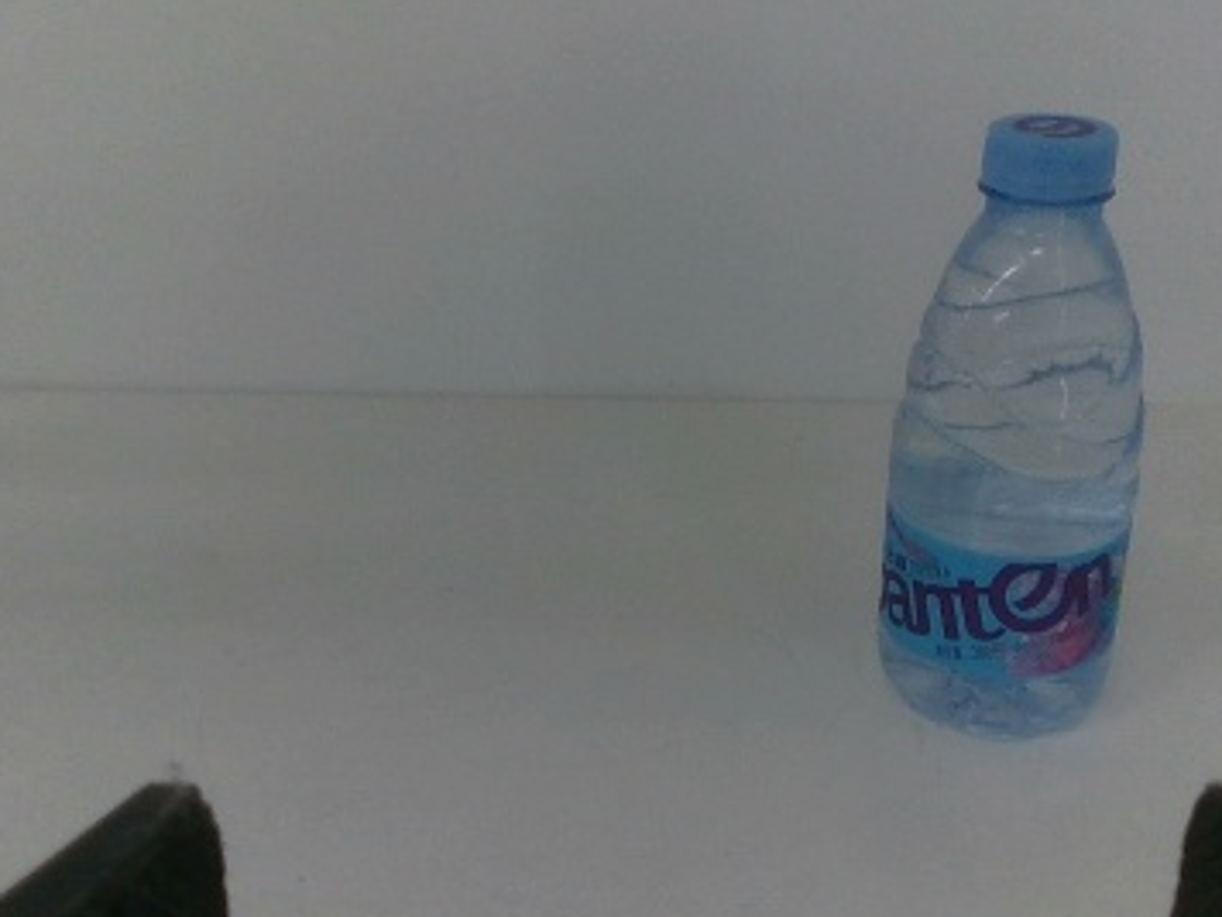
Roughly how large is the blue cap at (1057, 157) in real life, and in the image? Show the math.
True span ≈ 3.1 cm
Edge pixels: (983, 157), (1113, 157)
Apparent span = 1113 - 983 = 130 px
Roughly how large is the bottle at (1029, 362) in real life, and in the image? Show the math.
True span ≈ 17.0 cm
Edge pixels: (977, 733), (1065, 114)
Apparent span = √((1065 - 977)² + (733 - 114)²) = 625 px
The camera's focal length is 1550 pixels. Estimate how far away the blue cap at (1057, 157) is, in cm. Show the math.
Depth = focal length · true span / apparent span = 1550 · 3.1 / 130 = 37.0 cm
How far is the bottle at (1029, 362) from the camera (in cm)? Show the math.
Depth = focal length · true span / apparent span = 1550 · 17.0 / 625 = 42.2 cm
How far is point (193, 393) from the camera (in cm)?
66.0
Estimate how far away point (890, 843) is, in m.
0.41
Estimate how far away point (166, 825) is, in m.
0.11
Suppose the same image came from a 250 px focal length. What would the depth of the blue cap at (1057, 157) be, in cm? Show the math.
Depth = focal length · true span / apparent span = 250 · 3.1 / 130 = 6.0 cm
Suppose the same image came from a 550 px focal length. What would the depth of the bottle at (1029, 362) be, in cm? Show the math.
Depth = focal length · true span / apparent span = 550 · 17.0 / 625 = 15.0 cm
